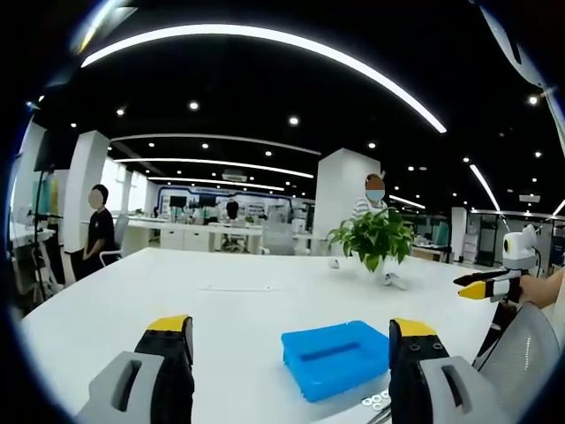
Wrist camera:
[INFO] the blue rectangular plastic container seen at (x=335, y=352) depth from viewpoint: 28.1 centimeters
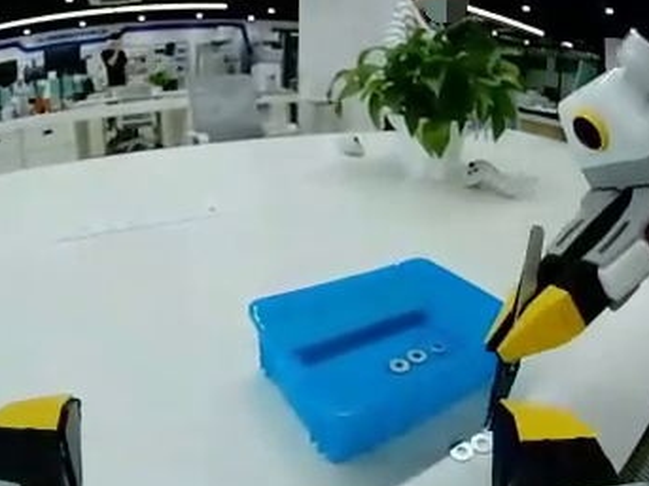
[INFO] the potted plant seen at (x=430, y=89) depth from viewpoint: 66.1 centimeters
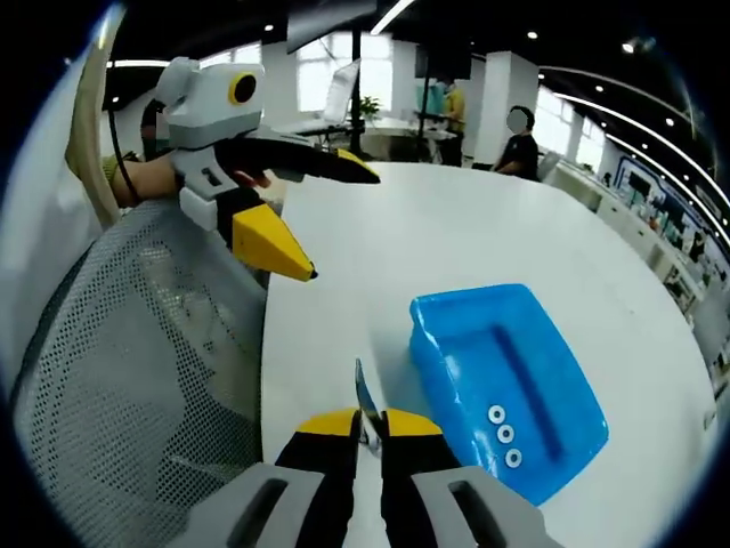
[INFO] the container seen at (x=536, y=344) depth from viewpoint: 17.2 centimeters
